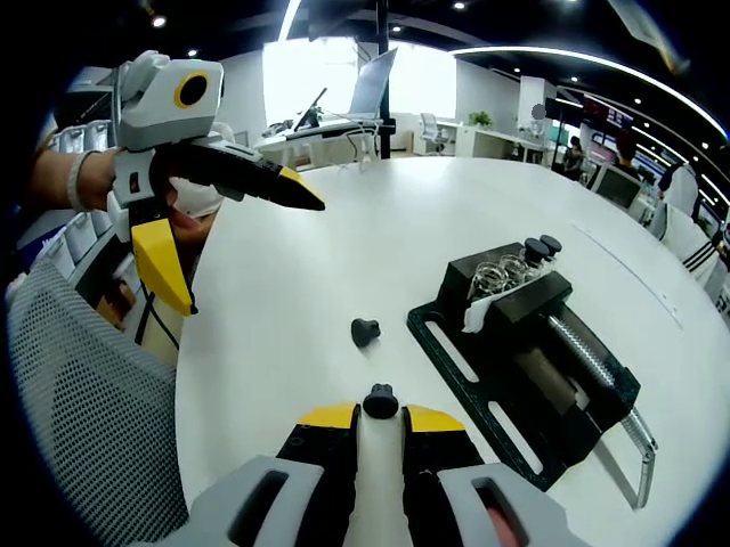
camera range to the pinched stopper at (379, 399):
11.5 cm
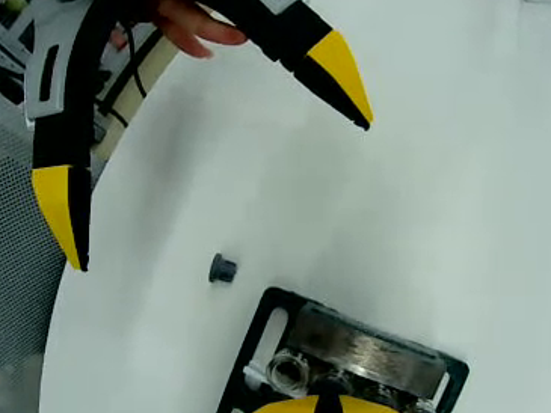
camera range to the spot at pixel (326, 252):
19.8 cm
